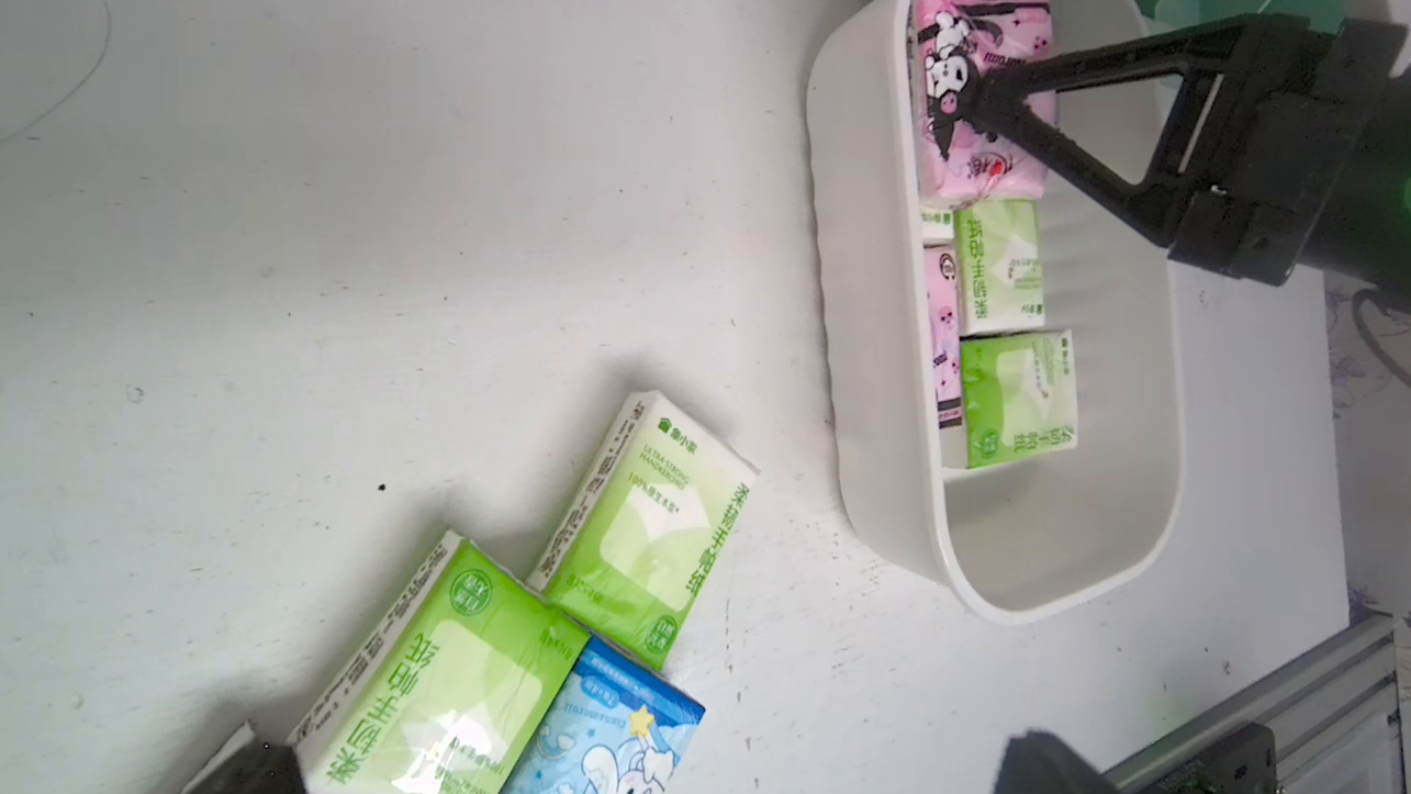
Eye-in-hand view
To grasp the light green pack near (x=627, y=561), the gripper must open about 5 centimeters.
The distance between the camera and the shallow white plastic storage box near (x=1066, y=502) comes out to 35 centimeters.
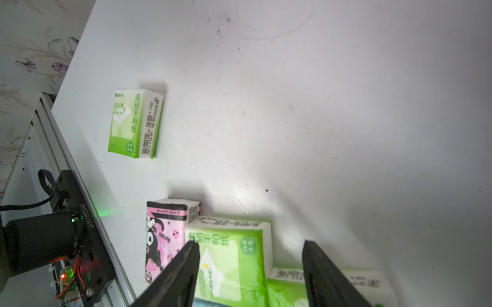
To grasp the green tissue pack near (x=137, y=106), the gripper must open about 5 centimeters.
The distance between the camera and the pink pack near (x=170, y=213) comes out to 15 centimeters.
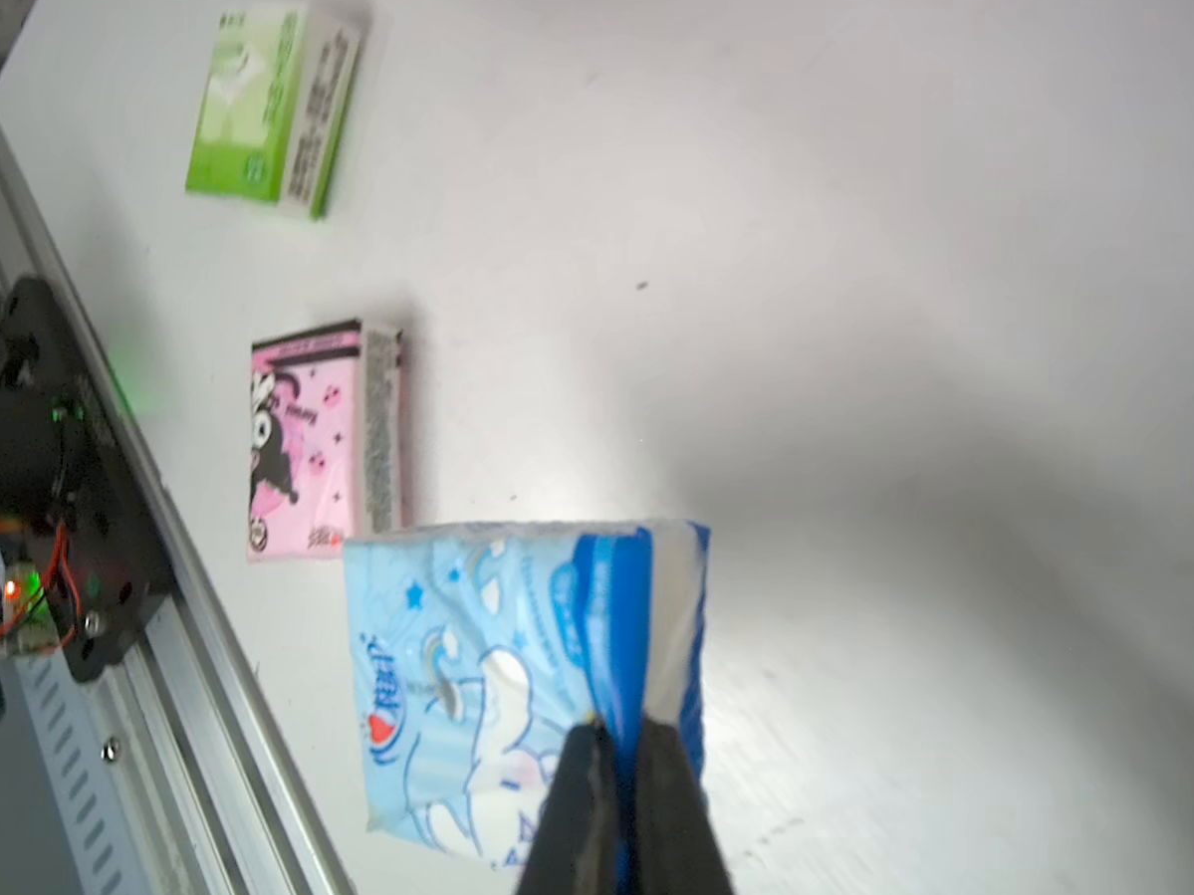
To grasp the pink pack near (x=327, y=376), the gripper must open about 5 centimeters.
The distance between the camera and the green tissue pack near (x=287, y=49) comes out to 24 centimeters.
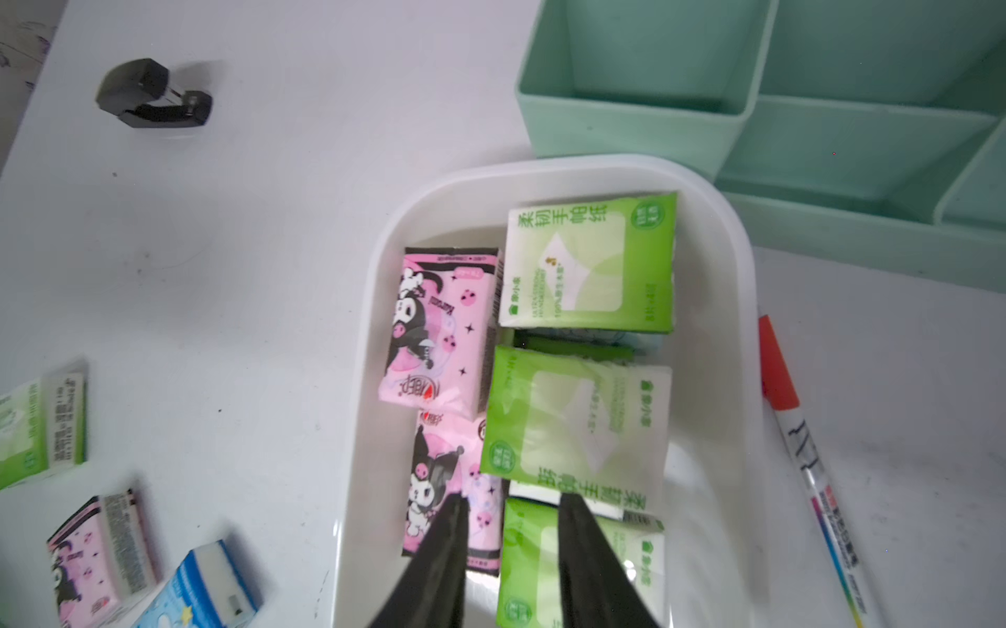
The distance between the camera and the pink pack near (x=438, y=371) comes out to 16 centimeters.
